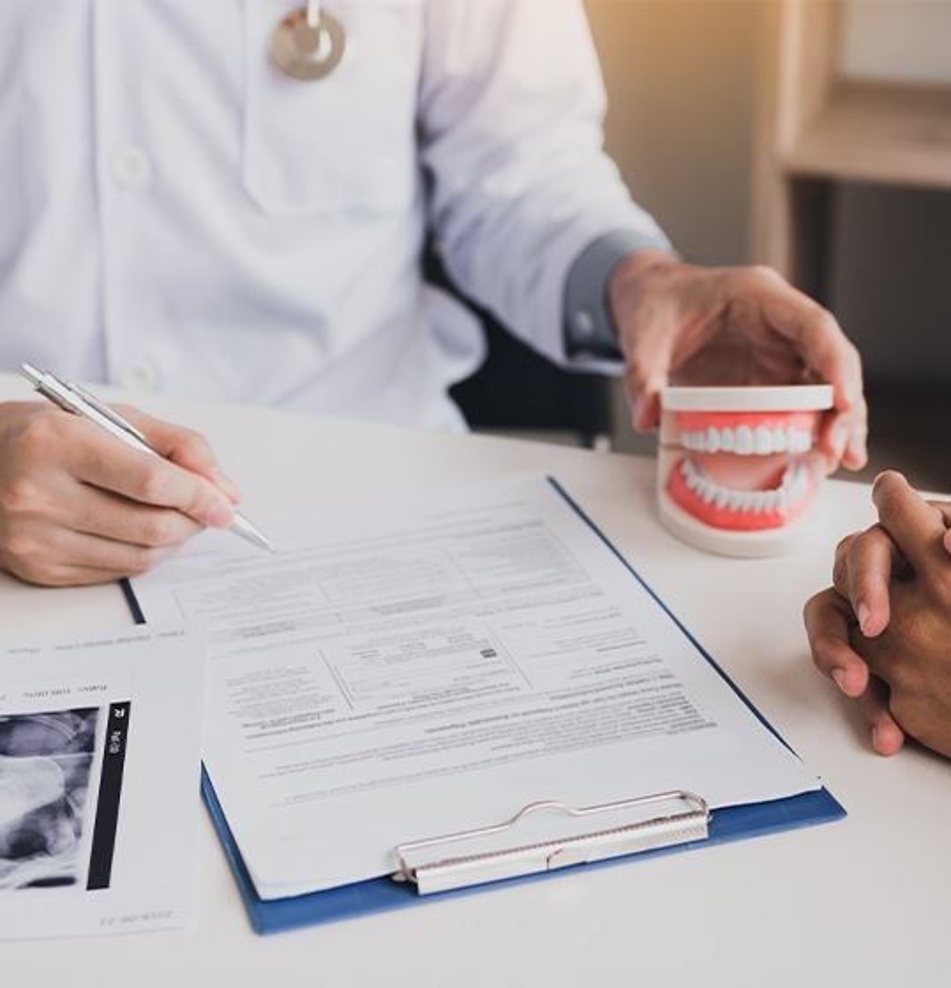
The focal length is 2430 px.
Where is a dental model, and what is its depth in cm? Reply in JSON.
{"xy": [740, 466], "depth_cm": 107.7}
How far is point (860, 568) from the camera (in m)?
0.963
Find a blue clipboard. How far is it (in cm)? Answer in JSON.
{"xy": [406, 897], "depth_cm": 86.1}
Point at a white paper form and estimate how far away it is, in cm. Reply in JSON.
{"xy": [443, 683], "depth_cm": 96.3}
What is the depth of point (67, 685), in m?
0.961
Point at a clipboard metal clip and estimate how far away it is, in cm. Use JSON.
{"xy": [551, 840], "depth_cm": 87.7}
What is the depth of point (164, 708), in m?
0.949
